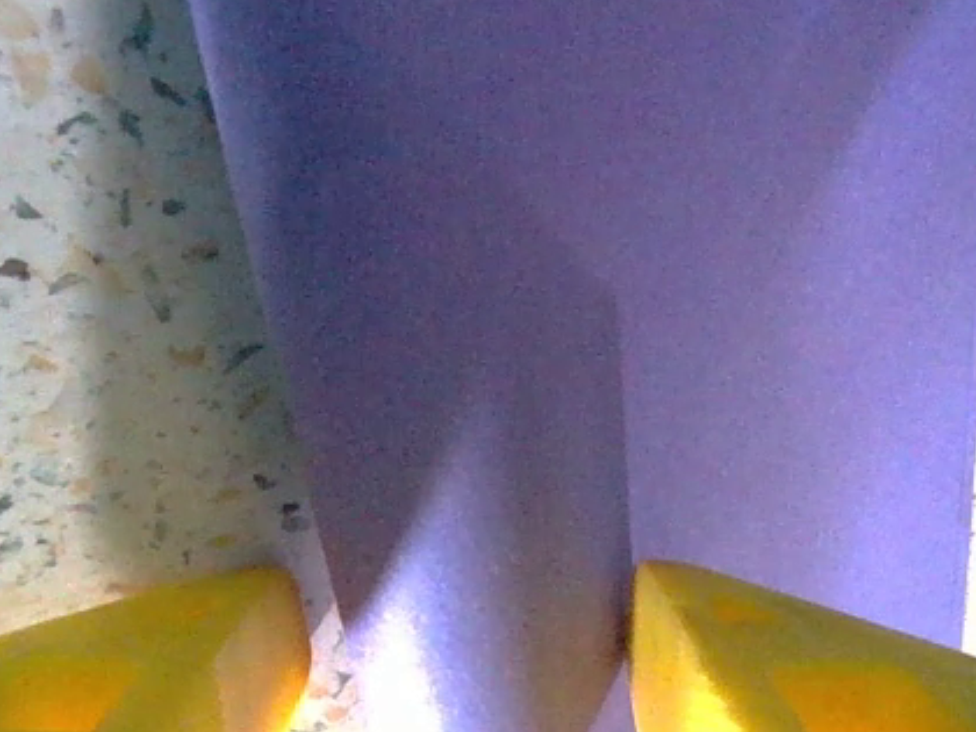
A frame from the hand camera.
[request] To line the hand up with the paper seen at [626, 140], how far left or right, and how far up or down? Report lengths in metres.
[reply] 0.016 to the right; 0.046 up
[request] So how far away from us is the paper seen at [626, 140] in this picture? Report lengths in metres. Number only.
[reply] 0.085
